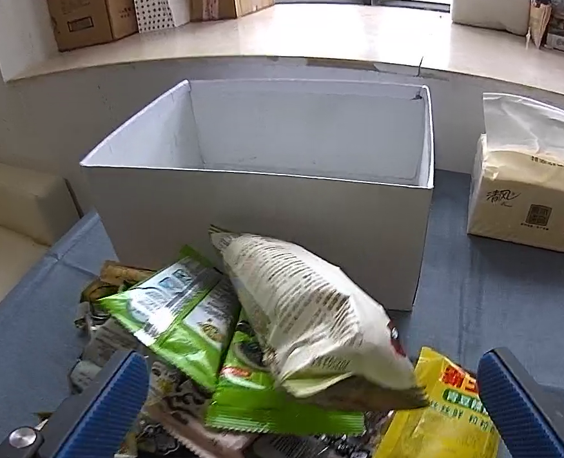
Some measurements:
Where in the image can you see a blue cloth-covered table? (509, 303)
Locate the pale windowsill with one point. (317, 45)
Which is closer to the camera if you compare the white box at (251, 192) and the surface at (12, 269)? the white box at (251, 192)
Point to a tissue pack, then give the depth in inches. (534, 192), 12.3 inches
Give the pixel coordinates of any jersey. not found
